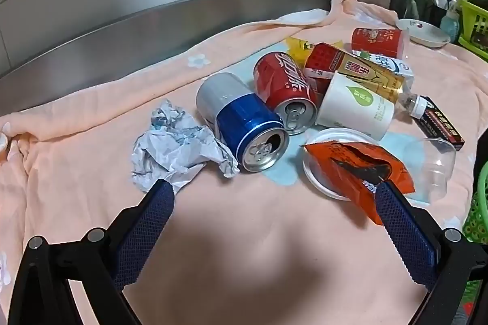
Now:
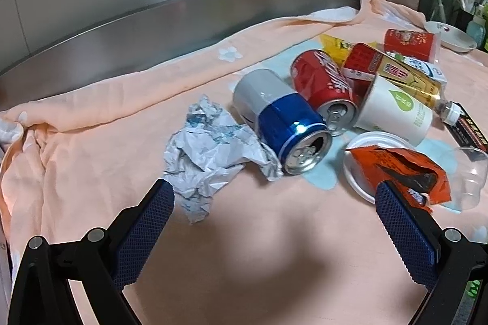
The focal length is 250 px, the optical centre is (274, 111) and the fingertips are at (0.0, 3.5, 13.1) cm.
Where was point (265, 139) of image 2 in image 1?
[224, 138]
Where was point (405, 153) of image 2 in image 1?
[362, 147]
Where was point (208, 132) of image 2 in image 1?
[170, 134]
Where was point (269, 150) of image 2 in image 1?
[225, 148]
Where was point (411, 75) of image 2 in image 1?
[372, 71]
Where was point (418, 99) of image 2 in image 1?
[379, 94]
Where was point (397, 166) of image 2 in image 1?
[352, 159]
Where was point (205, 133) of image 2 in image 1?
[168, 135]
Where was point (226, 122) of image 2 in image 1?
[189, 124]
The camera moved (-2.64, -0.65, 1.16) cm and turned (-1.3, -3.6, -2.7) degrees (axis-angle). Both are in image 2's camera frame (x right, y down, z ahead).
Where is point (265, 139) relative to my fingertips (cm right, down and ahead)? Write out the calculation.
In image 1: (224, 138)
Lens distortion: small
Corrected for the turn = (224, 138) rotated by (1.3, 3.6, 2.7) degrees = (239, 130)
Shift in x = 239 - 265 = -26 px
Pixels from centre = 239 - 274 = -35 px
Depth = (focal length * move right - pixels from centre * move ahead) / shift = (250 * (-2.64) - (-35) * 1.16) / (-26) = (-660 - (-40.6)) / (-26) = -619.4 / (-26) = 23.8 cm
Right of the camera = (x - centre x) * depth / focal length = (265 - 274) * 23.8 / 250 = -0.9 cm
Down from the camera = (y - centre y) * depth / focal length = (139 - 111) * 23.8 / 250 = 2.7 cm
From the fingertips = (right, down, depth) - fingertips = (-0.9, 2.7, 23.8) - (0.0, 3.5, 13.1) = (-0.9, -0.8, 10.7) cm
Is that point where the fingertips would close? no
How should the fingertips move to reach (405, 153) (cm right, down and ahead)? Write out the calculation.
In image 1: (362, 147)
Lens distortion: too large to triangulate
Depth: about 19.5 cm
Right of the camera: about 11.5 cm
Down from the camera: about 3.7 cm
From the fingertips = (right, down, depth) - fingertips = (11.5, 3.7, 19.5) - (0.0, 3.5, 13.1) = (11.5, 0.2, 6.4) cm
Is that point where the fingertips would close? no
